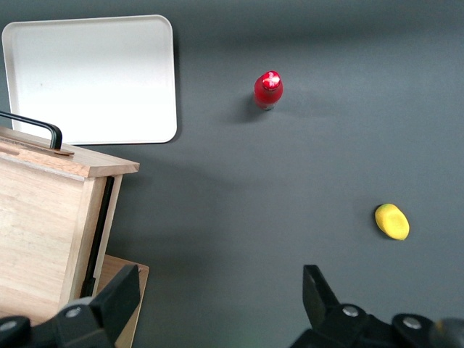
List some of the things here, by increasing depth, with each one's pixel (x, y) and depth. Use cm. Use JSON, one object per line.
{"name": "wooden box", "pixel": [56, 211], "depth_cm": 42.4}
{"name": "red bottle", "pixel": [268, 88], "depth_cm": 43.3}
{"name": "yellow oval object", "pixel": [388, 217], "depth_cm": 58.7}
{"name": "white tray", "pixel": [98, 80], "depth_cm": 62.2}

